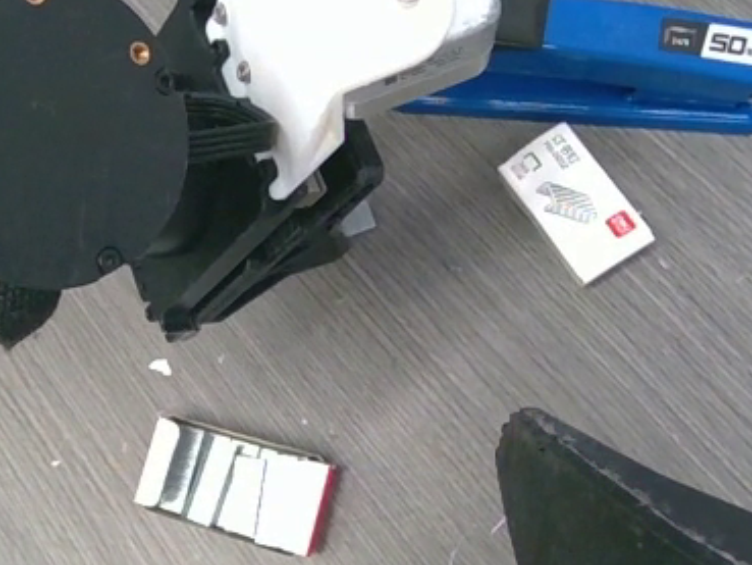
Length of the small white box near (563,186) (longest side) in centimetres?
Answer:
5.6cm.
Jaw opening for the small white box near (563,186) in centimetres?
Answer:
3.1cm.
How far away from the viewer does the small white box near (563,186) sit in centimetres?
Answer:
32.9cm.
